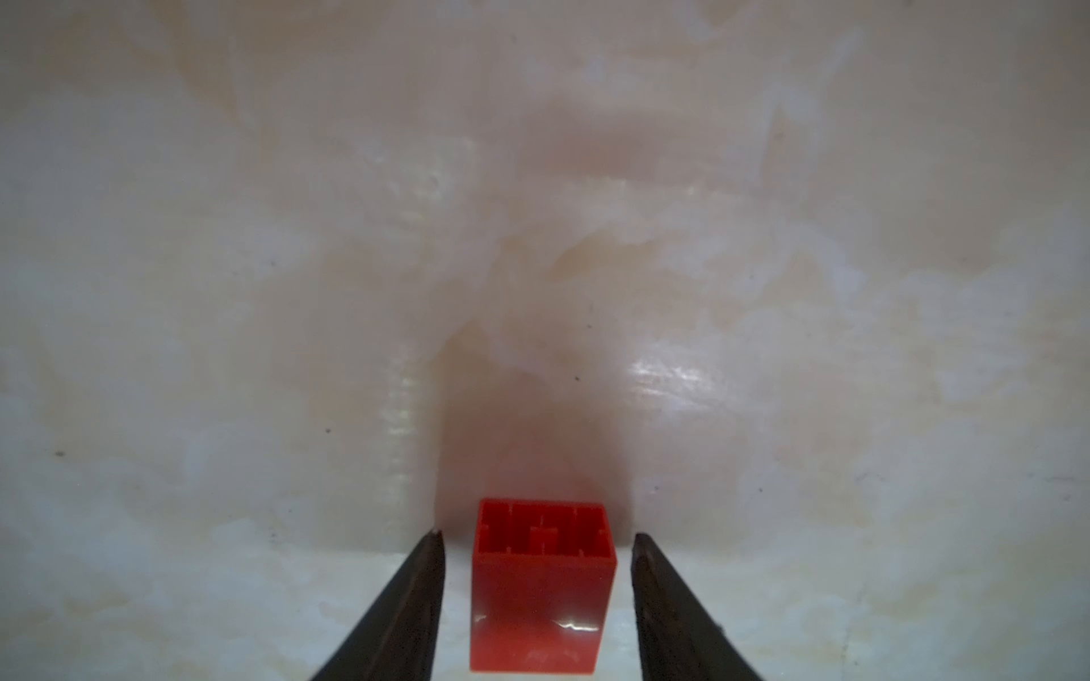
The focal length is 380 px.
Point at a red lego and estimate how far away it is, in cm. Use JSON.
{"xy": [543, 547], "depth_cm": 8.7}
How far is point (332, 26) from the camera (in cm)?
6.1
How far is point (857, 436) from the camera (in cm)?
9.2
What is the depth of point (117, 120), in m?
0.065
